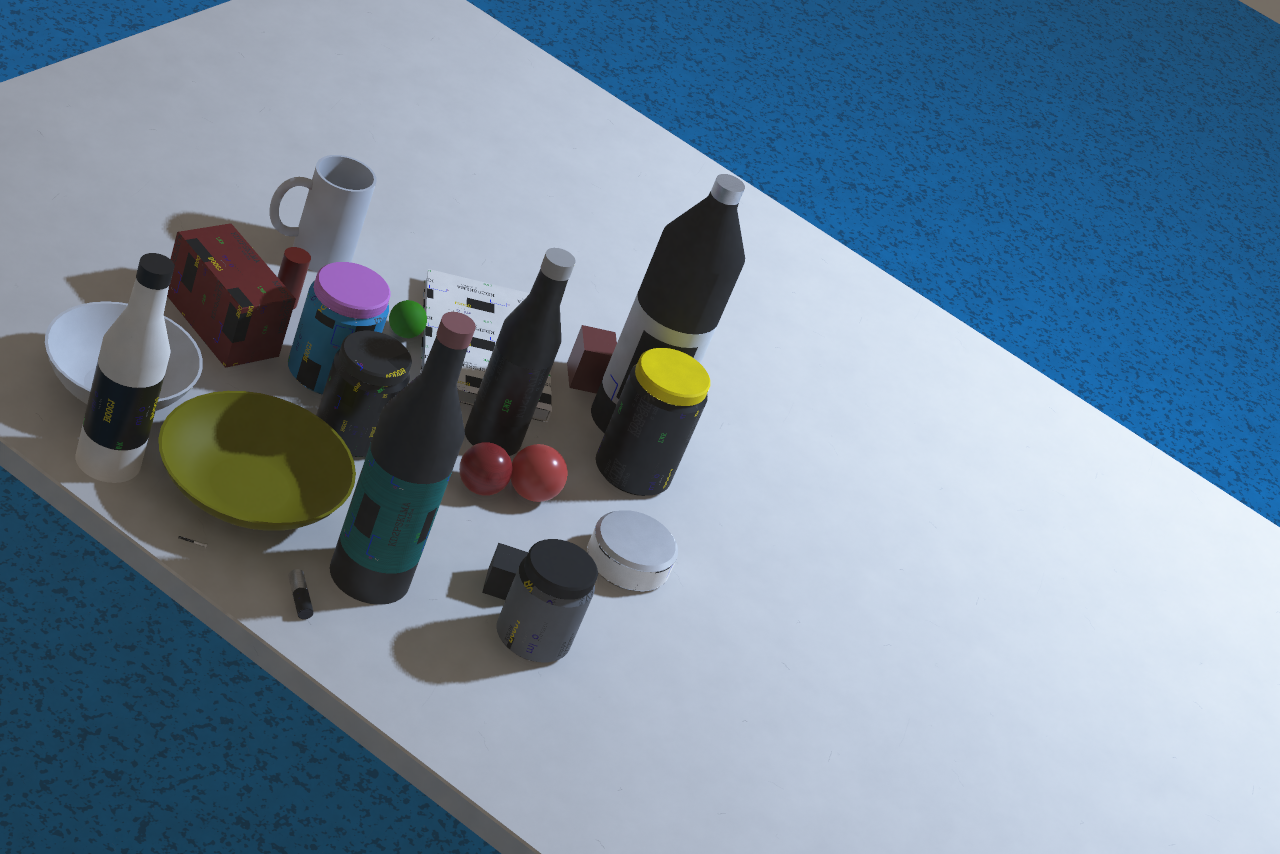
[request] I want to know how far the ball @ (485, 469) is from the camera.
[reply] Along the camera's viewing axis, the ball @ (485, 469) is 2.2 metres out.
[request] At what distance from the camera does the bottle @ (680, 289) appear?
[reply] The scene depth at the bottle @ (680, 289) is 2.3 metres.
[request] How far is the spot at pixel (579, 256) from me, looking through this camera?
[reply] The spot at pixel (579, 256) sits 2.6 metres from the camera.
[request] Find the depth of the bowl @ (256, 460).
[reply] The camera sees the bowl @ (256, 460) at a depth of 2.2 metres.
